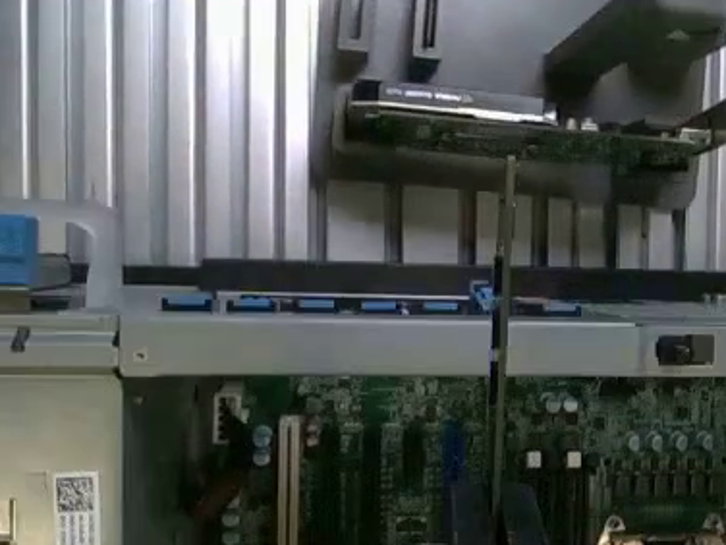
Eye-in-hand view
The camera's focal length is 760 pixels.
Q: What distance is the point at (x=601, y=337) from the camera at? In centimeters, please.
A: 23.3
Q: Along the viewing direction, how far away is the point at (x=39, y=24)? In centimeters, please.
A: 38.8
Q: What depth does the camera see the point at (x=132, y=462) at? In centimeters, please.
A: 24.1
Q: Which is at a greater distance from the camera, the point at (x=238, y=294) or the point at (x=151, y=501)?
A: point at (x=238, y=294)
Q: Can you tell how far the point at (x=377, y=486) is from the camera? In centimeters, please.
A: 37.7
